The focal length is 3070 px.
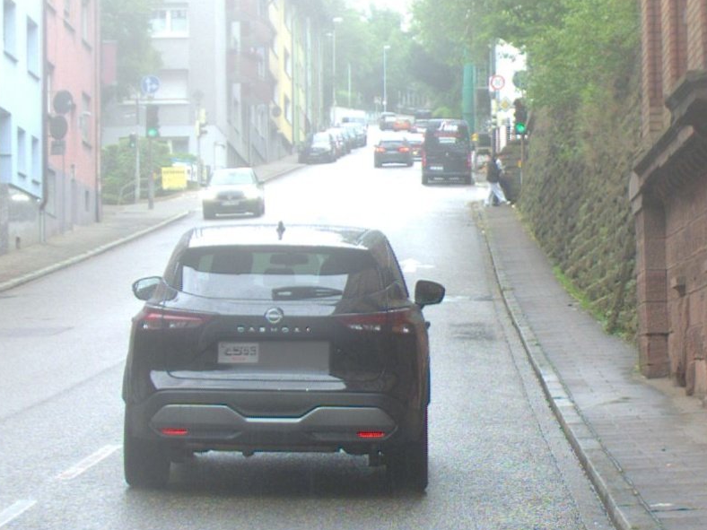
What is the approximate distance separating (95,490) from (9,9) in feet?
156

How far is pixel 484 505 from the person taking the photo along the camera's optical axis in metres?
17.6

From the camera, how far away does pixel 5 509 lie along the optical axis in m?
17.0

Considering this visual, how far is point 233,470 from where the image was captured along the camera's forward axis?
17.4 meters

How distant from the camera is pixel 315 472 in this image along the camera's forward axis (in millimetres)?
17415

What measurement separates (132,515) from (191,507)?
25.1 inches

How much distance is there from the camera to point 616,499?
1865cm

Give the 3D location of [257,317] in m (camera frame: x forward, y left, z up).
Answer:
(17.34, 0.55, -0.30)

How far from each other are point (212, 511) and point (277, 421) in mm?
627

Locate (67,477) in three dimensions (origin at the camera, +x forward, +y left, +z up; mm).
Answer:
(19241, 1792, -1328)

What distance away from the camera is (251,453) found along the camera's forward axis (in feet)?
57.4

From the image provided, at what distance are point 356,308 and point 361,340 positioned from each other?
0.58 feet

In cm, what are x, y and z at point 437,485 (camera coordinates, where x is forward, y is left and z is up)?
(1769, -48, -126)

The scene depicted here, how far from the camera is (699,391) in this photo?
27139 mm

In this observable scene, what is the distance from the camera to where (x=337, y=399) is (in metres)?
17.3

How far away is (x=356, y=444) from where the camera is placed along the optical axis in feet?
56.8

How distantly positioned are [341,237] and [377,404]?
1.09 metres
